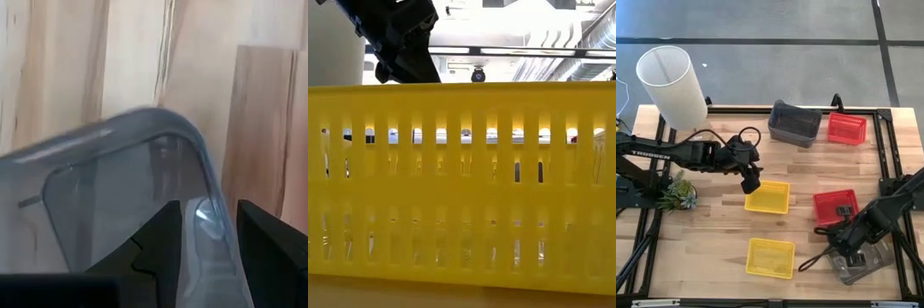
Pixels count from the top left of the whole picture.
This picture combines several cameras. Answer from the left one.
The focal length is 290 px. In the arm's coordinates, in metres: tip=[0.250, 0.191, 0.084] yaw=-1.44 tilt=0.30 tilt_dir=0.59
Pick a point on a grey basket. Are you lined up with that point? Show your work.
Grey basket: at (204, 216)
Going straight down, the gripper lands at: (215, 178)
Gap right in the picture ~ -0.007 m
Gap up in the picture ~ -0.026 m
Picture right, in the arm's axes = (cos(yaw), sin(yaw)) = (cos(-1.44), sin(-1.44)) = (0.130, -0.991)
Picture up, in the arm's axes = (-sin(yaw), cos(yaw)) = (0.991, 0.130)
Move = gap right * picture right + gap up * picture up = -0.007 * (0.130, -0.991) + (-0.026) * (0.991, 0.130) = (-0.027, 0.004) m
New position = tip + move = (0.250, 0.191) + (-0.027, 0.004) = (0.223, 0.195) m
Length of the move = sqrt((-0.027)**2 + 0.004**2) = 0.027 m
Lined up (within 0.02 m)? 0.027 >= 0.02, so no
